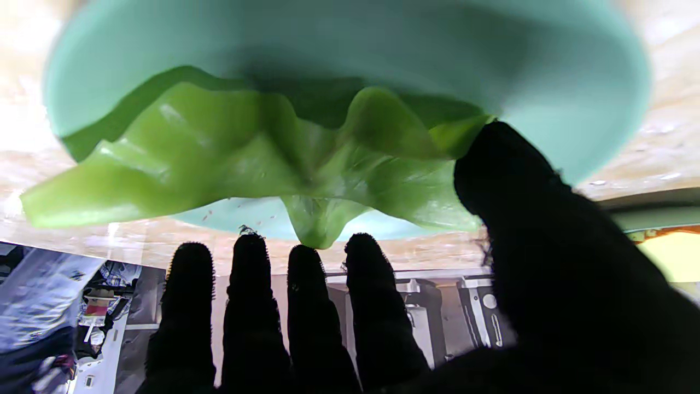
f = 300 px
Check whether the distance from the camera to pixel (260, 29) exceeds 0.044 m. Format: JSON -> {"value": true}
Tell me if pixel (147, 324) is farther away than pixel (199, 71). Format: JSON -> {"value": true}
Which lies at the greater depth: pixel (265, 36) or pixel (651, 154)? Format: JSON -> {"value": "pixel (651, 154)"}
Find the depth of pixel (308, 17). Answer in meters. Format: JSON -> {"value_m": 0.07}
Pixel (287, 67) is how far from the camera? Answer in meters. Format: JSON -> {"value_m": 0.08}
